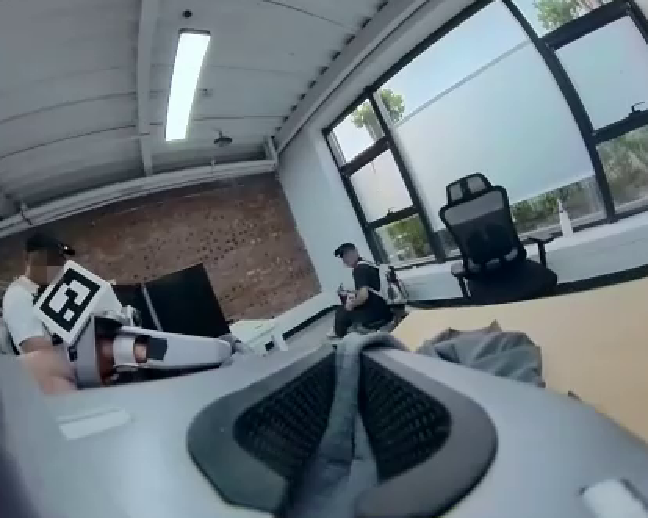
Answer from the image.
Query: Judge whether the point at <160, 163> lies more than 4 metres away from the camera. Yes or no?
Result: no
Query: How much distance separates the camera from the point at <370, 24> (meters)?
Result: 1.50 metres
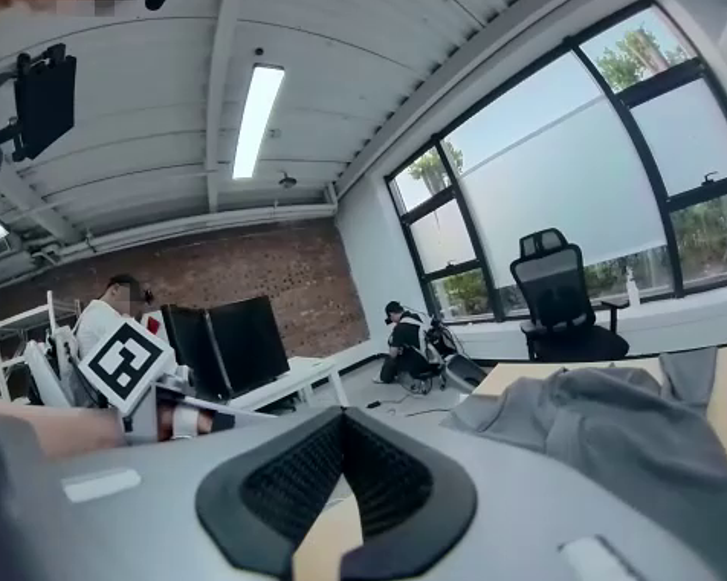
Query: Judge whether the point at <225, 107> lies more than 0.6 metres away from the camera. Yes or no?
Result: yes
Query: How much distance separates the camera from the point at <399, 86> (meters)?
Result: 1.76 metres
